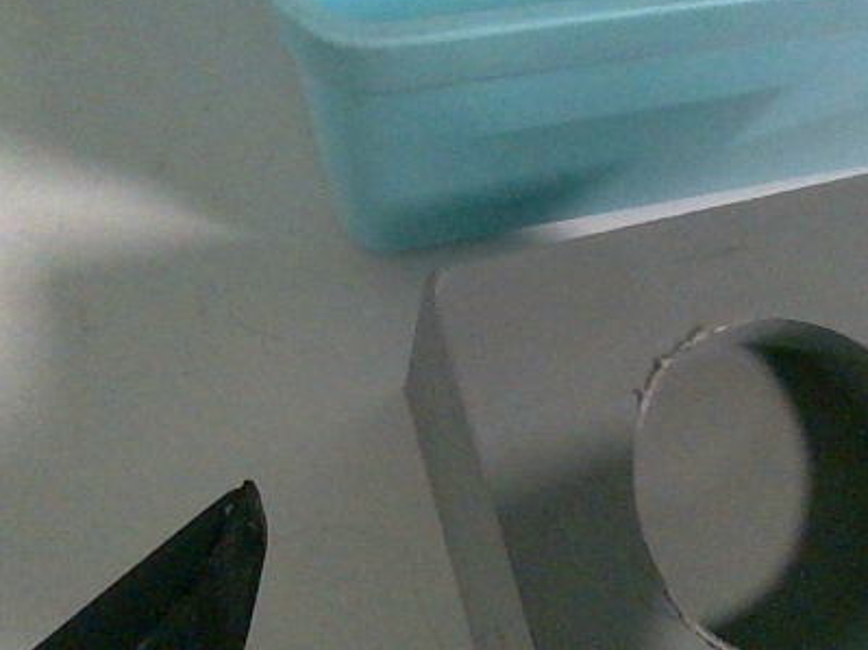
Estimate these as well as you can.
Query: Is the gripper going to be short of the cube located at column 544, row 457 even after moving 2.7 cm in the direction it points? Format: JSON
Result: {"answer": false}
